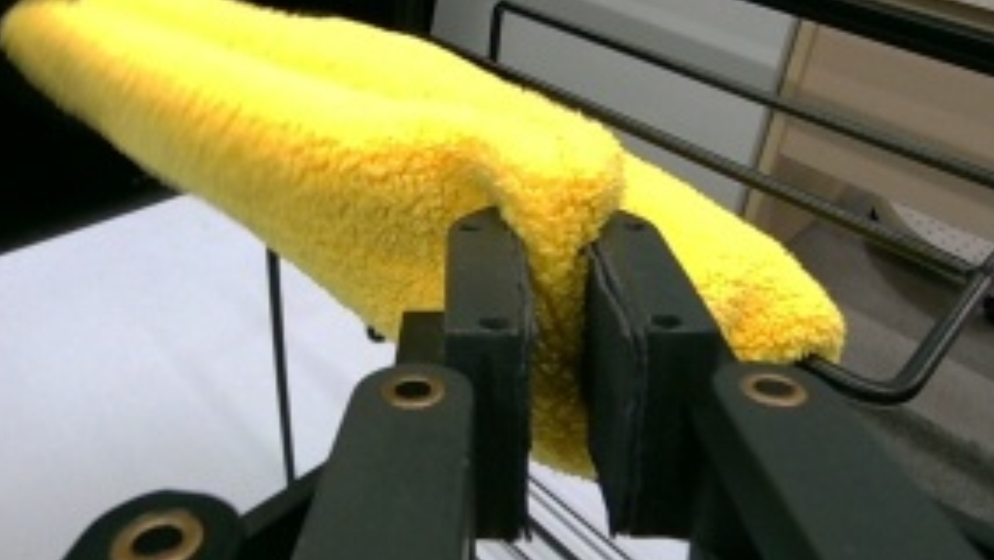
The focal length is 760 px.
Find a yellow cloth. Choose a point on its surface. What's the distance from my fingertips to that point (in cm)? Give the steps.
Where the fingertips would meet: at (538, 264), depth ≈ 11.2 cm
Yellow cloth: at (439, 183), depth ≈ 11.8 cm
Ahead = object depth - fingertip depth = 11.8 - 11.2 = 0.6 cm
Right of the fingertips ≈ -1.5 cm
Down from the fingertips ≈ -1.2 cm
Distance = sqrt(ahead^2 + right^2 + down^2) = sqrt(0.6^2 + (-1.5)^2 + (-1.2)^2) = 2.0 cm
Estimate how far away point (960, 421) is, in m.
1.326
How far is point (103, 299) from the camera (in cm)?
52.4
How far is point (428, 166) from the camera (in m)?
0.118
